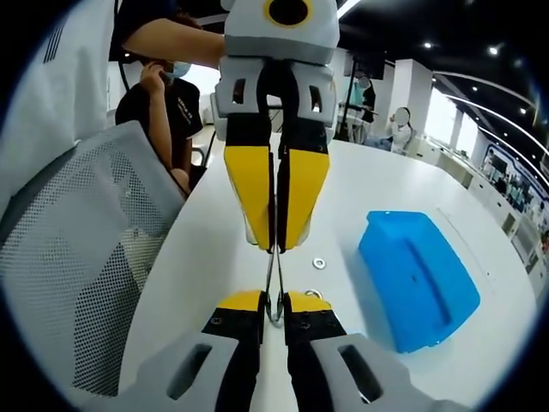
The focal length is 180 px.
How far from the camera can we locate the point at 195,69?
3.005 m

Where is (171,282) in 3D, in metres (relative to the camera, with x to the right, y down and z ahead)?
(-0.109, 0.076, 0.156)

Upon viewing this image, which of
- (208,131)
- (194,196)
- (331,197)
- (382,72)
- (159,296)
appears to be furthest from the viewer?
(208,131)

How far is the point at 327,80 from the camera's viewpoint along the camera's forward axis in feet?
0.329

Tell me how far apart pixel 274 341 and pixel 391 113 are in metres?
4.863

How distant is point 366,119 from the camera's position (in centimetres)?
203.5

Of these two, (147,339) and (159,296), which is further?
(159,296)

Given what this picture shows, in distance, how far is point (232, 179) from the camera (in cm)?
7.7

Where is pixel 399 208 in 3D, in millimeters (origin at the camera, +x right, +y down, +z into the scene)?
(254, -4, 313)

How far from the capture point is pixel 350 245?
22.4 cm

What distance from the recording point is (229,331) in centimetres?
6.2

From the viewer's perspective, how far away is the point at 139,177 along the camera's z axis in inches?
7.92

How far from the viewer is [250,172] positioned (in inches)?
3.05

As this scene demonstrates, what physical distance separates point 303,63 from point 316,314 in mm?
161

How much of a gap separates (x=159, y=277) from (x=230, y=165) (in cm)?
16.2

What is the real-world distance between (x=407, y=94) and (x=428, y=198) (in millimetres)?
4157

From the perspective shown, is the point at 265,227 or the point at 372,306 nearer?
the point at 265,227
